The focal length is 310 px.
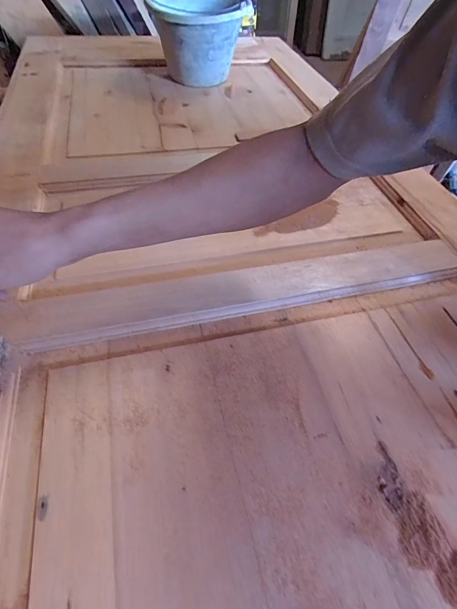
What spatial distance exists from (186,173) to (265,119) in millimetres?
598

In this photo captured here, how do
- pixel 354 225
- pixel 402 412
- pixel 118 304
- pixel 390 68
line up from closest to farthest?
pixel 390 68 < pixel 402 412 < pixel 118 304 < pixel 354 225

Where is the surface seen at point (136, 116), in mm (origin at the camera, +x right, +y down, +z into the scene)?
(-200, -411, 665)

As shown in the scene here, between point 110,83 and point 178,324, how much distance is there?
74.6 cm

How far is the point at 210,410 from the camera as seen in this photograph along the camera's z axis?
1.078 ft

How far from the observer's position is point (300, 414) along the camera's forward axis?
1.097 ft

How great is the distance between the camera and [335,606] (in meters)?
0.252

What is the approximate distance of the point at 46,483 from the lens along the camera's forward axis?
0.930 feet

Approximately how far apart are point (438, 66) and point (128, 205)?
237mm

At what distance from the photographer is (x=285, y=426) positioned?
326mm

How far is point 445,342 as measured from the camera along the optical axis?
399 millimetres

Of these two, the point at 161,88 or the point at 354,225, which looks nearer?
the point at 354,225

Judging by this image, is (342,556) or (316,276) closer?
(342,556)

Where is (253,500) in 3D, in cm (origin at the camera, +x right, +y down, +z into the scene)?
(2.2, 17.6, 28.8)

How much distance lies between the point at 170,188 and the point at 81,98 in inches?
26.47

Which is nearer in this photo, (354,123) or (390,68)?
(390,68)

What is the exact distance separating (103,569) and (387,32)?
84.87 inches

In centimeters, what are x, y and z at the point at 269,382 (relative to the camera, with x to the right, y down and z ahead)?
(4.5, 8.7, 35.3)

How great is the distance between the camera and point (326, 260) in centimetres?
45.4

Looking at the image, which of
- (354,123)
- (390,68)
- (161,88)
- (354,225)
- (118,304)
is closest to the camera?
(390,68)

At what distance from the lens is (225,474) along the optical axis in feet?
0.976

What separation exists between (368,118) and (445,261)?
0.327 metres

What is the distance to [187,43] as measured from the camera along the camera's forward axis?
701 mm
